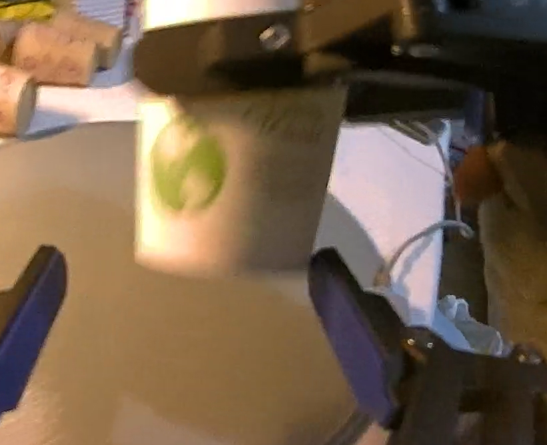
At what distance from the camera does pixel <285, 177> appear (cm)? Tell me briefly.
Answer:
The range from the camera to pixel <285, 177> is 10.2 centimeters.
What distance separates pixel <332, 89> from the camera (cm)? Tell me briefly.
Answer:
The estimated depth of pixel <332, 89> from the camera is 10.0 centimeters.
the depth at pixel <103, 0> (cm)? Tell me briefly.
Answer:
Pixel <103, 0> is at a depth of 47.3 centimeters.
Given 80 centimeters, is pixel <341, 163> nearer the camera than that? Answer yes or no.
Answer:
Yes
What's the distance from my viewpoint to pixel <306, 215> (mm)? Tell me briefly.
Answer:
Pixel <306, 215> has a depth from the camera of 112 millimeters.
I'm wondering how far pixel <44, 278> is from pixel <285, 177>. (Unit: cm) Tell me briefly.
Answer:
From pixel <285, 177> to pixel <44, 278> it is 6.7 centimeters.
